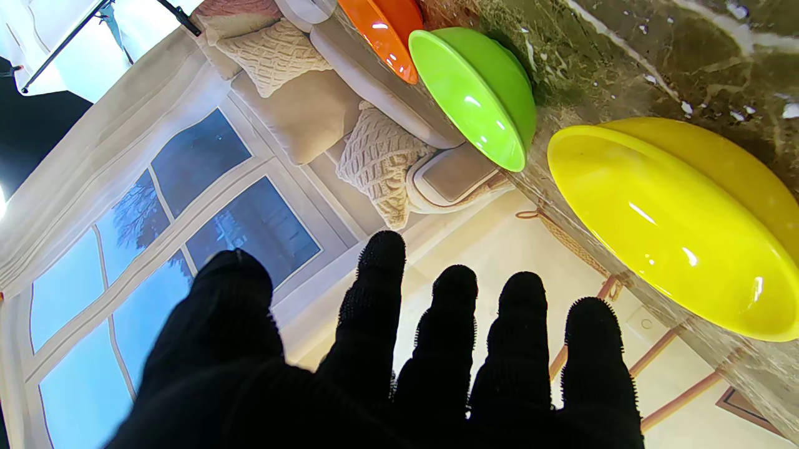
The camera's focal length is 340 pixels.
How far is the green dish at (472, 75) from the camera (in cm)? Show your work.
Physical size ≈ 11.2 cm
Opposite edges: (435, 30), (529, 144)
Size in the image = √((529 − 435)² + (144 − 30)²) = 148 px
Depth = focal length × physical size ÷ size in the image = 340 × 11.2 ÷ 148 = 25.7 cm
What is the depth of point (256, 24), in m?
0.84
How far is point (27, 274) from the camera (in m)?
0.80
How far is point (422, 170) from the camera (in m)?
0.63
